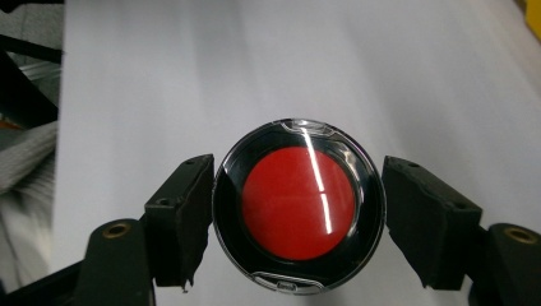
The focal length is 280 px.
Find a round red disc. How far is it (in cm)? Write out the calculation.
Position in the image: (297, 191)
Edges: (297, 147), (297, 259)
Size in the image = 259 - 147 = 112 px
True size ≈ 3.4 cm
Depth = focal length * true size / size in the image = 280 * 3.4 / 112 = 8.5 cm
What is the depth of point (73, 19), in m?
0.242
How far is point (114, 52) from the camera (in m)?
0.224
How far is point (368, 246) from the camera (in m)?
0.081
